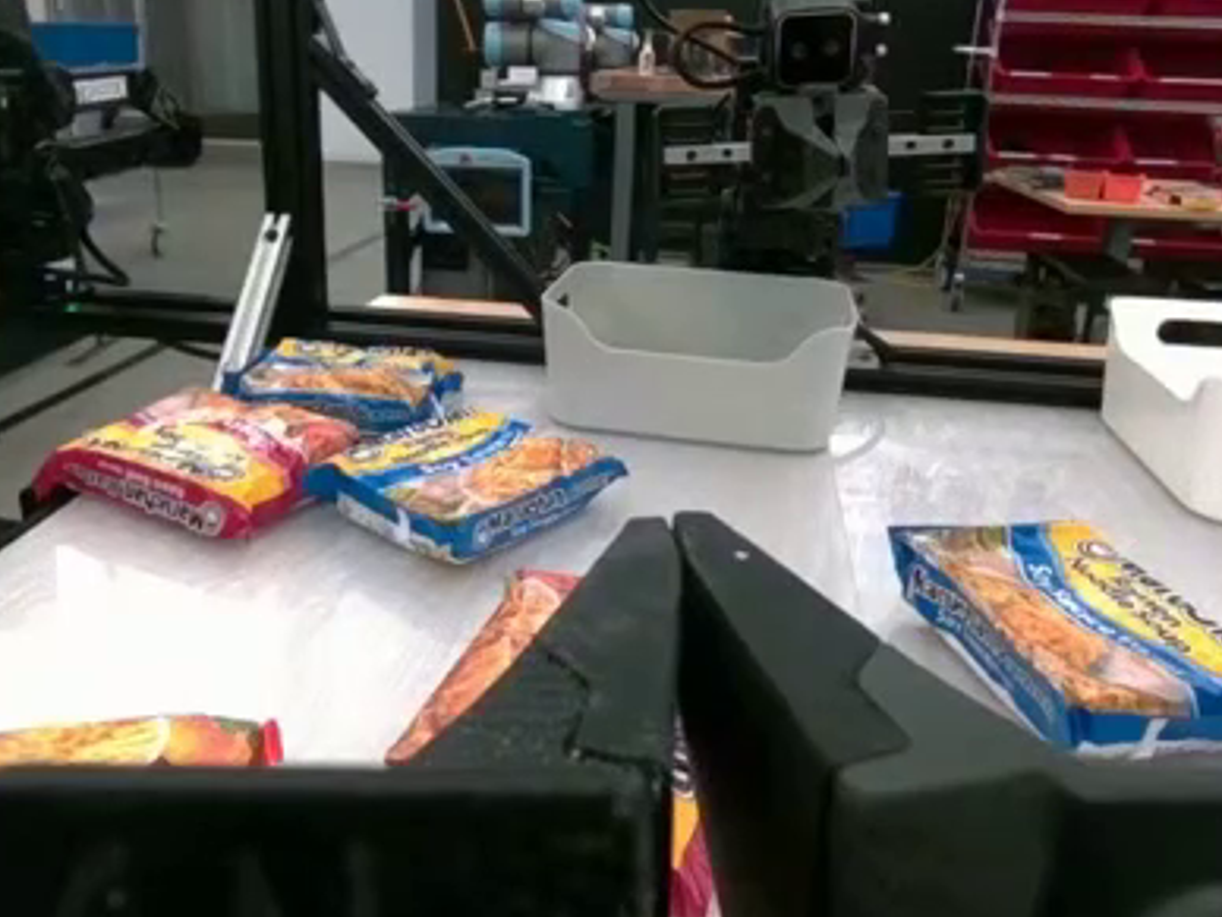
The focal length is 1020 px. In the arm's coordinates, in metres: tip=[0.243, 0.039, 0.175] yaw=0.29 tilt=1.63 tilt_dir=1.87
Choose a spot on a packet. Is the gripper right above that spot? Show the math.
Packet: at (1132, 679)
Spot straight below the gripper: below the picture
Offset right in the picture ≈ 0.190 m
Offset up in the picture ≈ 0.209 m
Picture right, in the arm's axes = (cos(yaw), sin(yaw)) = (cos(0.29), sin(0.29)) = (0.958, 0.286)
Picture up, in the arm's axes = (-sin(yaw), cos(yaw)) = (-0.286, 0.958)
Move = offset right × picture right + offset up × picture up = 0.190 × (0.958, 0.286) + 0.209 × (-0.286, 0.958) = (0.122, 0.255) m
Goal = tip + move = (0.243, 0.039) + (0.122, 0.255) = (0.365, 0.294) m
Length of the move = √(0.122² + 0.255²) = 0.283 m
Lined up (within 0.02 m)? 0.283 ≥ 0.02, so no
